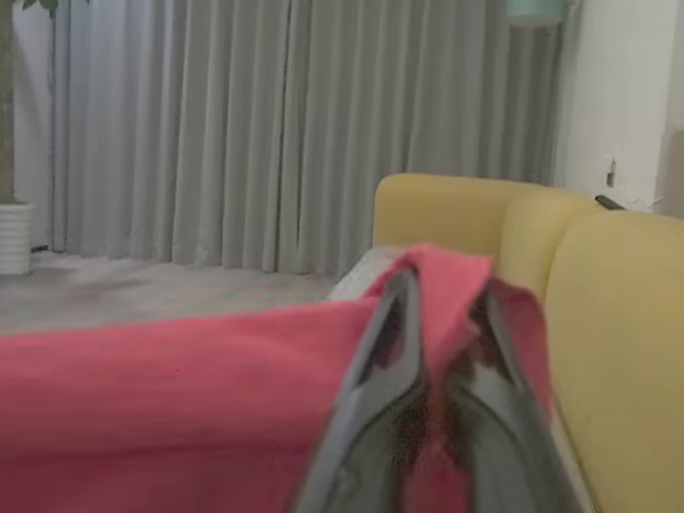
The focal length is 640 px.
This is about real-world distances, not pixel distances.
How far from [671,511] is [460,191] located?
230.3 centimetres

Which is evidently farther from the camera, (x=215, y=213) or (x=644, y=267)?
(x=215, y=213)

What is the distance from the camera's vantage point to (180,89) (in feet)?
12.298

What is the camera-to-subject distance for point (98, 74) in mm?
3809

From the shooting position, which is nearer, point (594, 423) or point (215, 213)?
point (594, 423)

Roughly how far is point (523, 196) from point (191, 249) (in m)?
2.143

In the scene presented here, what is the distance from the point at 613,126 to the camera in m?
2.151

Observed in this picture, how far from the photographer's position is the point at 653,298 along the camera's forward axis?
75.7cm

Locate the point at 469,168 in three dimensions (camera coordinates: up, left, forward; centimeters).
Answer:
(50.2, -72.6, 354.2)

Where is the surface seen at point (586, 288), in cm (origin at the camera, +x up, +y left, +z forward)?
(-5.8, -44.0, 110.0)

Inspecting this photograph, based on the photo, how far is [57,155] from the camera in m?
3.914

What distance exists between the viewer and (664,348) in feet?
2.230

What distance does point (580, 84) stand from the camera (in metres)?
2.797

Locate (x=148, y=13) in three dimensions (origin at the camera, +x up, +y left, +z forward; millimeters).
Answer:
(1374, 1078, 3714)

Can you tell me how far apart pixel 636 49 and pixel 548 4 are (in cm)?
106.3

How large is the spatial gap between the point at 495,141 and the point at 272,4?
1.464 m

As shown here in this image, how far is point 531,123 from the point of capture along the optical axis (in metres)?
3.450

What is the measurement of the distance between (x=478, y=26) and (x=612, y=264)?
277.7 centimetres

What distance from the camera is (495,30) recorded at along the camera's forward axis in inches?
134.27

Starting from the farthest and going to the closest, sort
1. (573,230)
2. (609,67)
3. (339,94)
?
(339,94) > (609,67) > (573,230)

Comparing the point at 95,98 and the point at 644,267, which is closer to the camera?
the point at 644,267

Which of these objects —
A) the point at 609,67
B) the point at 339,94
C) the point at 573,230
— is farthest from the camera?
the point at 339,94

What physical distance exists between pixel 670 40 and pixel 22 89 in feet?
10.722
